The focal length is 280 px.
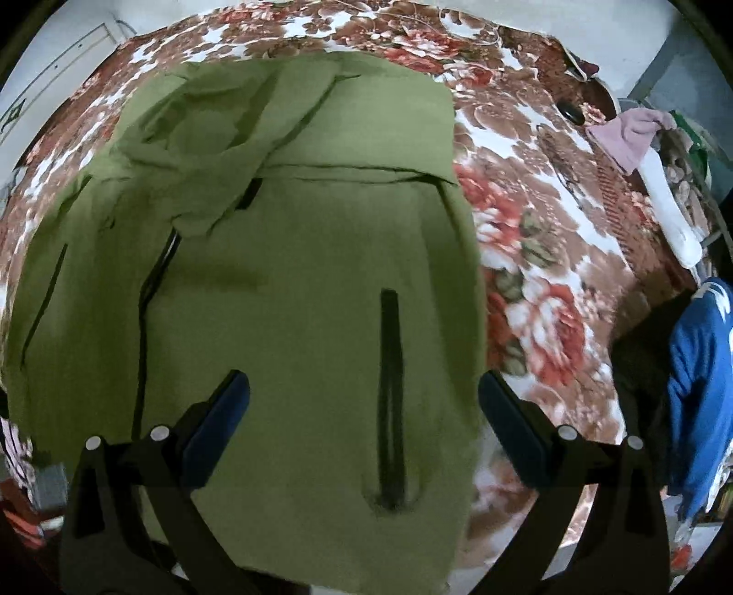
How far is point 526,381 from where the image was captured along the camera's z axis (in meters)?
0.24

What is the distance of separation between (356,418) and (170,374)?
16.1 cm

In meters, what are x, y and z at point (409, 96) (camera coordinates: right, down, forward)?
(0.068, -0.321, 0.365)

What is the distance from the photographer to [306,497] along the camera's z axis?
0.17m

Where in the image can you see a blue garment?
[701,379]

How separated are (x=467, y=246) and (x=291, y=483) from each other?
0.874 ft

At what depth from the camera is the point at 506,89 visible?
46.2 cm

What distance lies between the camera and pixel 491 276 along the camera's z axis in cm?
27.6

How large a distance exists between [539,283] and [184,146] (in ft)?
1.51

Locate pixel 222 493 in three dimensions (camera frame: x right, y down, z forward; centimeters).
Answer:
(-11.3, 15.3, 15.8)

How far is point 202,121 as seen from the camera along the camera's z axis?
0.27 m

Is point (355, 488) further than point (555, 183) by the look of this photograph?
No

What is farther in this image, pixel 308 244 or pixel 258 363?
pixel 308 244

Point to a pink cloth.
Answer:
(627, 133)

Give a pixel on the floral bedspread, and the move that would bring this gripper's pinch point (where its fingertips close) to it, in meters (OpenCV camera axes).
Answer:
[540,256], offset (0.211, -0.085, 0.168)

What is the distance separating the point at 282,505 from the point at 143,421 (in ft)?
0.46

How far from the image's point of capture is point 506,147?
0.38 meters

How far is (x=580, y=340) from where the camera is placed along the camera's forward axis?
0.26 m

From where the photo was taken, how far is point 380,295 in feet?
0.81
